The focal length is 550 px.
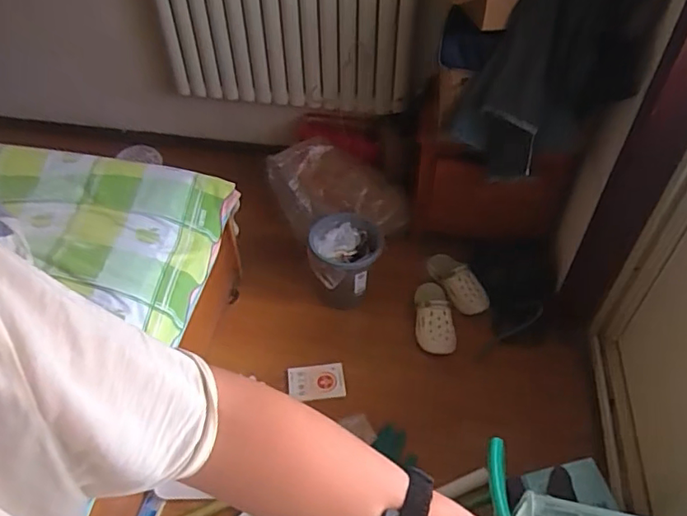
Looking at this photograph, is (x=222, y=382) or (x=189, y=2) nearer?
(x=222, y=382)

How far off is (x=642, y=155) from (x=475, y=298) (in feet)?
2.236

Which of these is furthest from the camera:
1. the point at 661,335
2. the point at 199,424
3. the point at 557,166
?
the point at 557,166

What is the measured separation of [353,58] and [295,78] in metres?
0.237

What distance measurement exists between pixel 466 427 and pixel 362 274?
1.819 ft

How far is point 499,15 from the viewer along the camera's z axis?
1.345 metres

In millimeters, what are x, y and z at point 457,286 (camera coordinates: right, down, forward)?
(392, 98, 1878)

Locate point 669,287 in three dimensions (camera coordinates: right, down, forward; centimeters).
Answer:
(82.4, 7.4, 138.2)

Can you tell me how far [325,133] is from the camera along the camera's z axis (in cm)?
217.9

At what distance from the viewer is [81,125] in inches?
93.37

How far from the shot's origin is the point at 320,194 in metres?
2.101

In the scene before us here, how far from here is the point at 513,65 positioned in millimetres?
1501

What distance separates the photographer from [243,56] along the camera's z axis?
1958 millimetres

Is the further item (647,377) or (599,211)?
(599,211)

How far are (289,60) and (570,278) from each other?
4.033ft

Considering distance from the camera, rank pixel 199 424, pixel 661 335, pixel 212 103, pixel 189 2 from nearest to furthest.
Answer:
1. pixel 199 424
2. pixel 661 335
3. pixel 189 2
4. pixel 212 103

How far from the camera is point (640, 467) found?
4.279 feet

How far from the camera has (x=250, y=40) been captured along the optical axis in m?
1.926

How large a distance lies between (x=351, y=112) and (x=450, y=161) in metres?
0.479

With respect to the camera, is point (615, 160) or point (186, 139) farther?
point (186, 139)

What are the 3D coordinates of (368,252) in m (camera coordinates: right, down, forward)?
(0.084, -0.018, 1.826)

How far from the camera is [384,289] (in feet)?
6.504

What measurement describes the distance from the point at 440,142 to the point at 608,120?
0.498 meters
